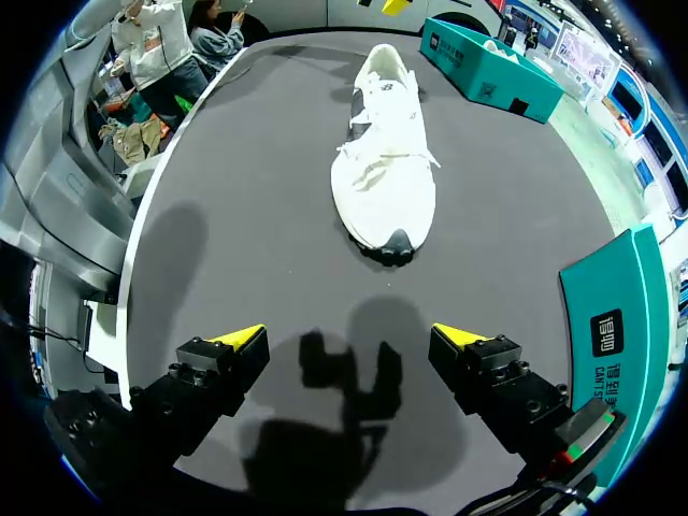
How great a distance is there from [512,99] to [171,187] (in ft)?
2.380

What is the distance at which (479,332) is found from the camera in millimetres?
198

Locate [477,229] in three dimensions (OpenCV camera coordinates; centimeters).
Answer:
(15.7, -2.2, 24.6)

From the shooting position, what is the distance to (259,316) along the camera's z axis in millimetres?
205

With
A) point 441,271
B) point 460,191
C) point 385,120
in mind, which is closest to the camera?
point 385,120

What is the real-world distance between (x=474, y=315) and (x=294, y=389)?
19.4cm

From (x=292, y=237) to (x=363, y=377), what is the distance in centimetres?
16.0

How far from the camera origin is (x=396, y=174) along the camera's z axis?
0.192m

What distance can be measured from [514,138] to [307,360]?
0.522 metres

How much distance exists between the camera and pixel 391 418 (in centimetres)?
16.6

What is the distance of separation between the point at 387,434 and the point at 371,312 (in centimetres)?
12.7

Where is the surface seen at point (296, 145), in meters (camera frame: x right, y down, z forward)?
(-0.076, -0.146, 0.298)

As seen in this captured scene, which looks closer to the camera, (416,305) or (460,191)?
(416,305)

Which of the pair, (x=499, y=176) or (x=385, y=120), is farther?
(x=499, y=176)

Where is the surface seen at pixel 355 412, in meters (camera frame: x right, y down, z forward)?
(0.006, 0.151, 0.169)

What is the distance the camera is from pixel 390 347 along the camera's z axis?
0.638 ft

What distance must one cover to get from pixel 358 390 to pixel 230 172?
31.2 cm

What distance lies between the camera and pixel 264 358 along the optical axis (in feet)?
0.337

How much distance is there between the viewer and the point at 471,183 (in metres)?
0.276

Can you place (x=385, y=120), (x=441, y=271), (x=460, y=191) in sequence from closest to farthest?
(x=385, y=120), (x=441, y=271), (x=460, y=191)

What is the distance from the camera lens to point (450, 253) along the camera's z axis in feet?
0.766

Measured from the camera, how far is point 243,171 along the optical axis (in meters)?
0.279

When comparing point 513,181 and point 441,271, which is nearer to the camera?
point 441,271
